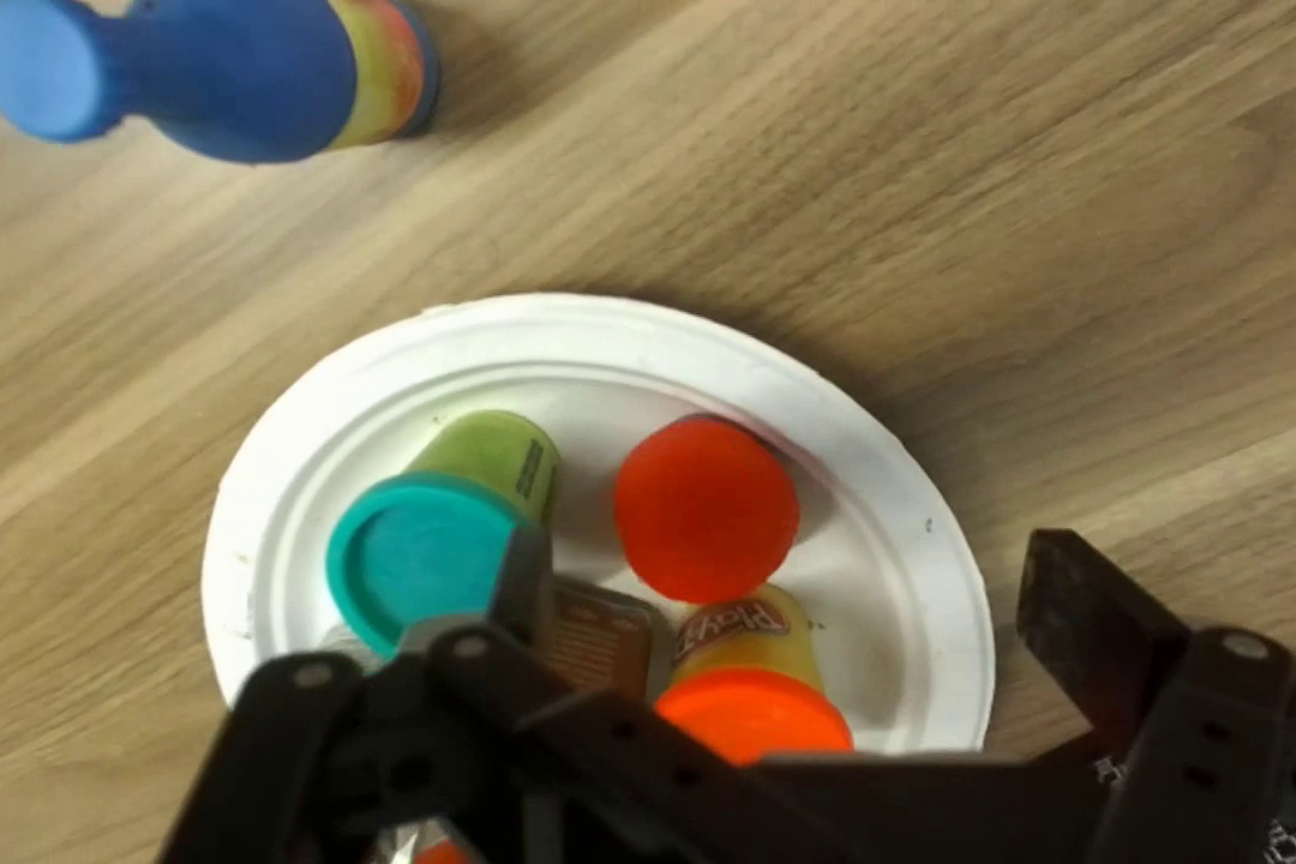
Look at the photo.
**Question:** Which one is less deep in the scene, the blue bottle or the white plate?
**Answer:** The blue bottle.

**Question:** Planning a pinch grasp on the orange lid at (708, 514): how wide is it?
**Answer:** 4.3 centimeters.

